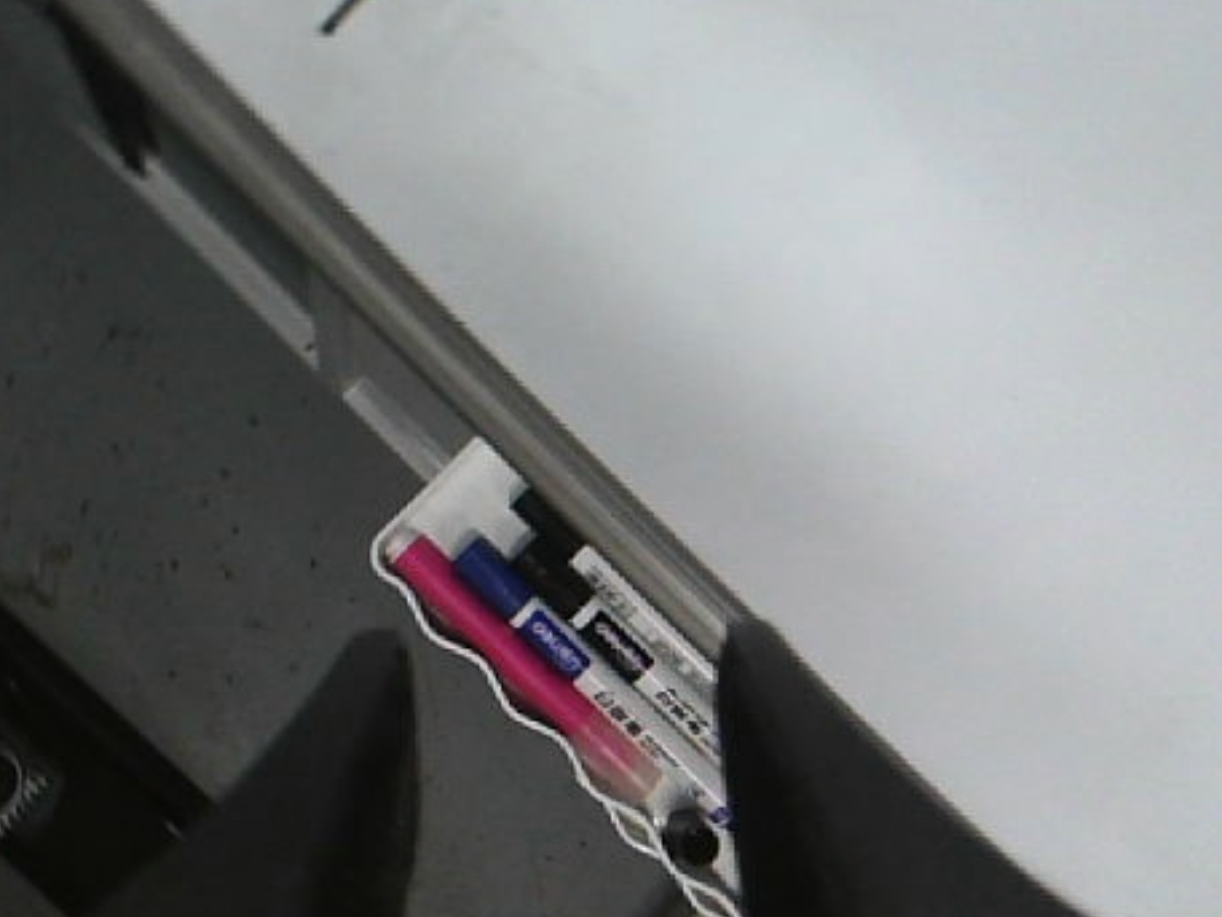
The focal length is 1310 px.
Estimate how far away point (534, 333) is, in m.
0.333
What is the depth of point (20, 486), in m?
1.099
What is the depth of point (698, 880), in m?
0.474
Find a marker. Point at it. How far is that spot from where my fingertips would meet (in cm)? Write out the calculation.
Where the fingertips would meet: at (586, 719), depth ≈ 11.7 cm
Marker: at (606, 752), depth ≈ 48.0 cm
Forward = object depth − fingertip depth = 48.0 − 11.7 = 36.3 cm
Right of the fingertips ≈ 1.0 cm
Down from the fingertips ≈ 11.0 cm
Straight-line distance = √(forward² + right² + down²) = √(36.3² + 1.0² + 11.0²) = 37.9 cm
